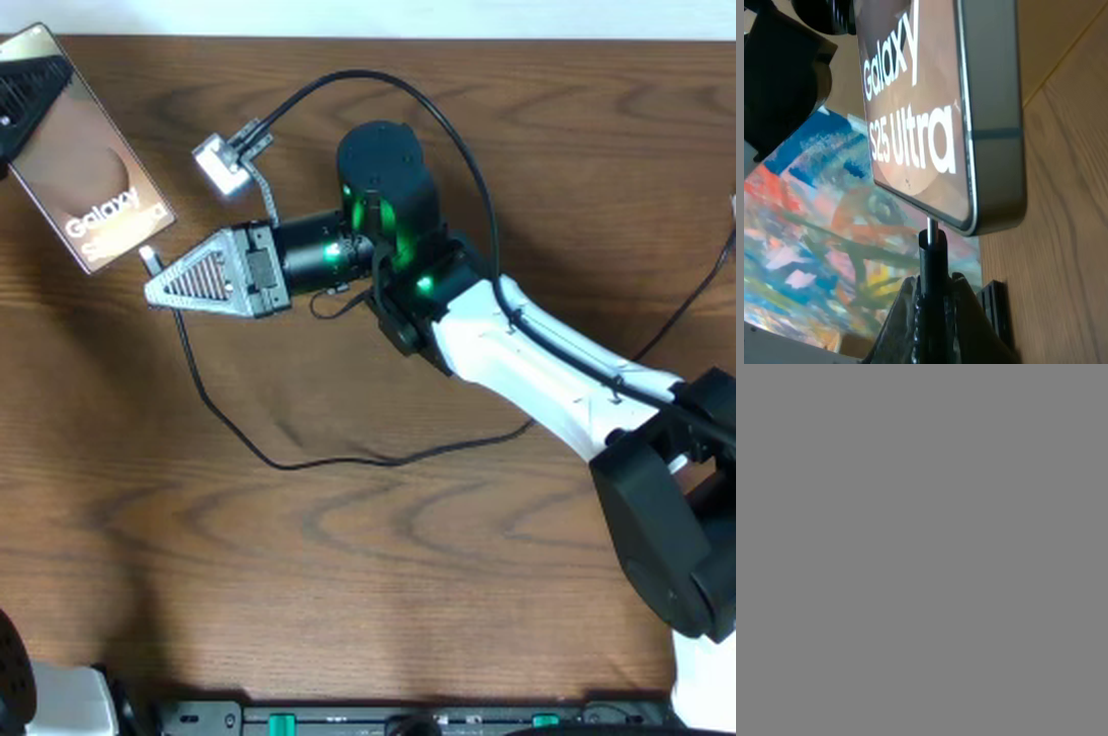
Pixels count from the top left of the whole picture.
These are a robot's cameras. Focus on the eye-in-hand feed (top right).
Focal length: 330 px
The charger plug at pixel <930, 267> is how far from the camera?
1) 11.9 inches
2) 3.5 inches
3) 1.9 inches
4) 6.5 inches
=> 2)
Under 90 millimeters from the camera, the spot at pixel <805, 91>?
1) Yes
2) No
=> 2)
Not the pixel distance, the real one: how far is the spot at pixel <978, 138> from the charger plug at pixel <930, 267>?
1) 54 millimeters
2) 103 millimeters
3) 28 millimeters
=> 1)
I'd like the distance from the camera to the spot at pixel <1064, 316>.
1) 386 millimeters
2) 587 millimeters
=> 1)
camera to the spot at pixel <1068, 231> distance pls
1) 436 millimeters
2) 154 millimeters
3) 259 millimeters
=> 1)
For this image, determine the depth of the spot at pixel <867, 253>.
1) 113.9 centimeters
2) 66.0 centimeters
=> 1)
